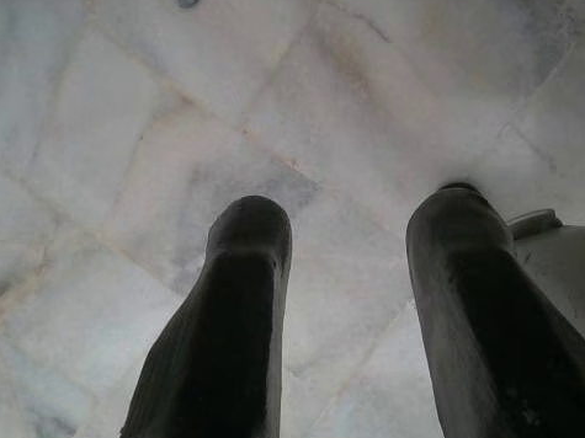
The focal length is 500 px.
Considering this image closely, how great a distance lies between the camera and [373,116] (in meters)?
0.580

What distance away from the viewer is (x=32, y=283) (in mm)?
740

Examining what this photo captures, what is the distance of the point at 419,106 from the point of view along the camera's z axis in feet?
1.857

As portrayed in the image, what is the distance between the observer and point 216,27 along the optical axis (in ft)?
1.990

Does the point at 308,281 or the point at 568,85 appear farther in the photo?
the point at 308,281

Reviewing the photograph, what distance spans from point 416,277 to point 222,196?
0.563 meters

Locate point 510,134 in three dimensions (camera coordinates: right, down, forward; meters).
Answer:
(0.245, -0.095, 0.549)

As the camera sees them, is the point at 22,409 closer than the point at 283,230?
No

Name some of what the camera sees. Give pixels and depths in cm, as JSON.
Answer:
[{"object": "marble tile floor", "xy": [409, 53], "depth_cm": 55.9}]

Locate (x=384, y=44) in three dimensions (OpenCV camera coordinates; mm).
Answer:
(106, -200, 564)

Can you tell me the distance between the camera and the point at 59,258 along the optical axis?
721 millimetres

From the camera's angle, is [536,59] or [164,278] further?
[164,278]

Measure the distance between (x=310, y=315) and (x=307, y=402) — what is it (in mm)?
120

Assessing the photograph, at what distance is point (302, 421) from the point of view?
0.670 metres

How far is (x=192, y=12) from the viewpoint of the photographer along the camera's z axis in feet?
2.008

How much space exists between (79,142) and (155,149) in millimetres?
113

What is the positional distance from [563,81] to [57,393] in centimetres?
79.8

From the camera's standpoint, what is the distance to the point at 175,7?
617mm
